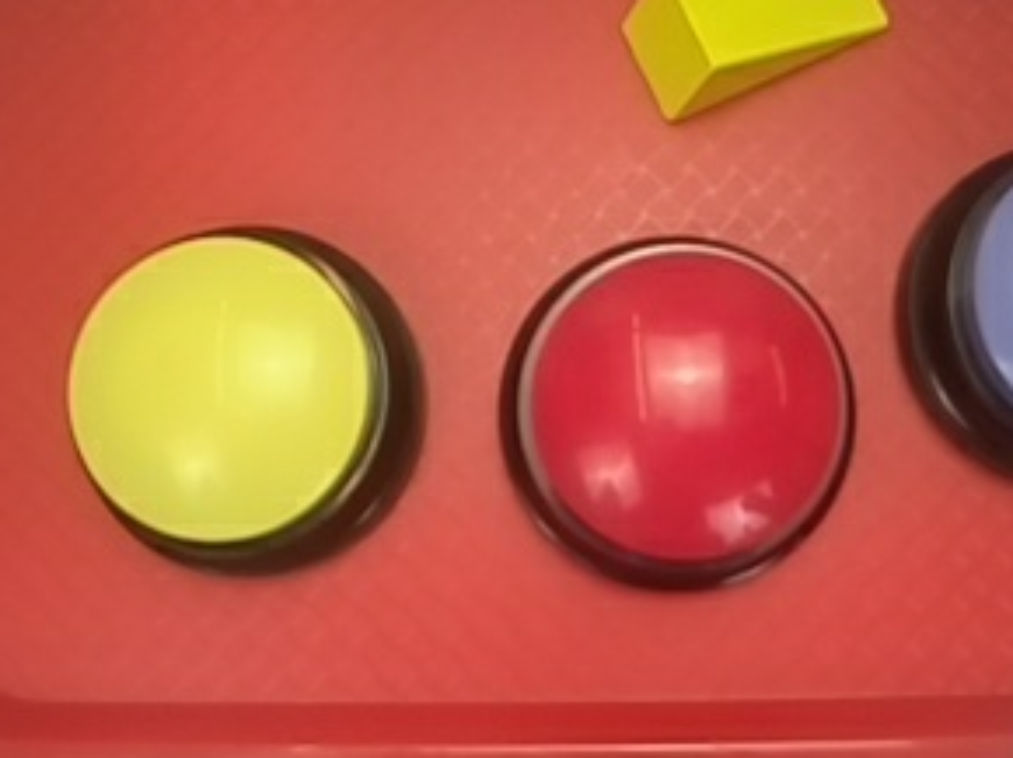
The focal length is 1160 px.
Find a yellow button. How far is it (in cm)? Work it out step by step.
Position in the image: (235, 396)
Endpoints: (84, 459), (362, 320)
Size in pixels = sqrt((362 - 84)^2 + (459 - 320)^2) = 311 px
Actual size: about 7.1 cm
Depth = focal length * actual size / size in pixels = 1160 * 7.1 / 311 = 26.5 cm
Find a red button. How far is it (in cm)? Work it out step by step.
Position in the image: (679, 410)
Endpoints: (679, 242), (679, 588)
Size in pixels = 588 - 242 = 346 px
Actual size: about 8.1 cm
Depth = focal length * actual size / size in pixels = 1160 * 8.1 / 346 = 27.2 cm
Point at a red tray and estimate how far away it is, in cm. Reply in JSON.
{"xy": [588, 735], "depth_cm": 27.6}
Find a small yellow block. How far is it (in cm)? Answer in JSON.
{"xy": [759, 19], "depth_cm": 28.4}
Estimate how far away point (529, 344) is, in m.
0.271
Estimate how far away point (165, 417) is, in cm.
25.6
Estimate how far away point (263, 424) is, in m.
0.258
